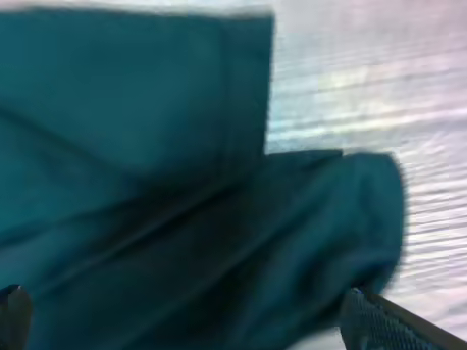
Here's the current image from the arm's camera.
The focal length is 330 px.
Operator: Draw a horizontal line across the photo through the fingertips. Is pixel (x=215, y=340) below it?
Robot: Yes.
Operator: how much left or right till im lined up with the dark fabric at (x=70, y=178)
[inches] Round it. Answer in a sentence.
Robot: For the fingers to line up with the dark fabric at (x=70, y=178), the hand should shift 2 in left.
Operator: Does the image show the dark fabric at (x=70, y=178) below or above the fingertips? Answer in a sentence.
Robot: The dark fabric at (x=70, y=178) appears above the fingertips in the image.
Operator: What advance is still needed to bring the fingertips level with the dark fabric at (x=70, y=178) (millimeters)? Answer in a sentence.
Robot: The fingertips would come level with the dark fabric at (x=70, y=178) after a forward move of 81 mm.
